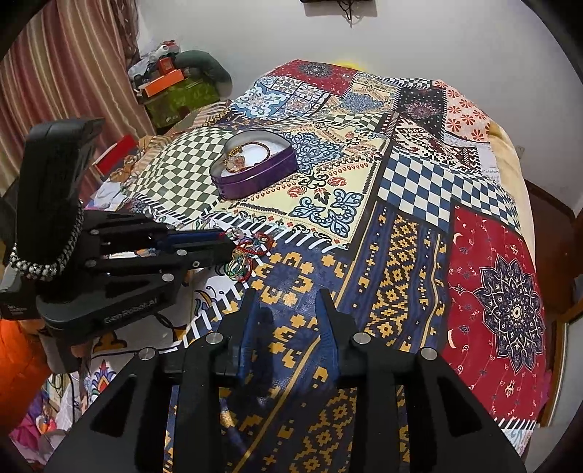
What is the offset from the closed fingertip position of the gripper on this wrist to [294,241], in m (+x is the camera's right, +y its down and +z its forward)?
(0.007, -0.036, 0.039)

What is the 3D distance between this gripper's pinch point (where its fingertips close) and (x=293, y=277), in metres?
0.024

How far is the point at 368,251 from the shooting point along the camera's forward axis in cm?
16.0

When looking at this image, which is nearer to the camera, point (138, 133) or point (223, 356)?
point (223, 356)

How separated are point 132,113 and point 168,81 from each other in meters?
0.487

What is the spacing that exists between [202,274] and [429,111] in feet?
2.100

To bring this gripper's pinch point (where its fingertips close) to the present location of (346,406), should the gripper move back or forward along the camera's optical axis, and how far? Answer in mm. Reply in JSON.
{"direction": "back", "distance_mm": 37}

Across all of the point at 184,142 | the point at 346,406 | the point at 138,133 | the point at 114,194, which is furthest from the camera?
the point at 138,133

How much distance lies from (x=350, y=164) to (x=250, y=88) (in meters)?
0.504

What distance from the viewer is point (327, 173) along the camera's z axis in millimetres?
212

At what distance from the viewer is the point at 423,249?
170 millimetres

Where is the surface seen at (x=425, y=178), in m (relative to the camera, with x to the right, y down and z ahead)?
(0.157, -0.069, 0.207)

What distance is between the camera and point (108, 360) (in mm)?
103

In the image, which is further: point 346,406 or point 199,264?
point 199,264

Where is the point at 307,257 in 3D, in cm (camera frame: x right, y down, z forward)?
(1.6, 1.2, 15.7)

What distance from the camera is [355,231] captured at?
17.6 cm

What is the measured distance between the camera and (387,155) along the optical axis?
0.218 m

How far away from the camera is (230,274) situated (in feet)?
0.521

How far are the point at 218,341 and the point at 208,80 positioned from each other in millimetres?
1876

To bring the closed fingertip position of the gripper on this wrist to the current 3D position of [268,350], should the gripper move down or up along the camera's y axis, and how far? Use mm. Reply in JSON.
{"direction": "down", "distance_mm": 23}

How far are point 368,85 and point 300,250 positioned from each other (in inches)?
24.99

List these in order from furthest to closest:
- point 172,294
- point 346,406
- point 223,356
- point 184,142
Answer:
point 184,142, point 172,294, point 346,406, point 223,356

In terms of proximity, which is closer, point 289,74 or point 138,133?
point 289,74

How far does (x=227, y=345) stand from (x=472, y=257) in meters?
0.221

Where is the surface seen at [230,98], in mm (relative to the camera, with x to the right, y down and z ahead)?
(-444, -1178, 1553)

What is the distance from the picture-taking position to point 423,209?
0.192 meters

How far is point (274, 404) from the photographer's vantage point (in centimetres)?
8.6
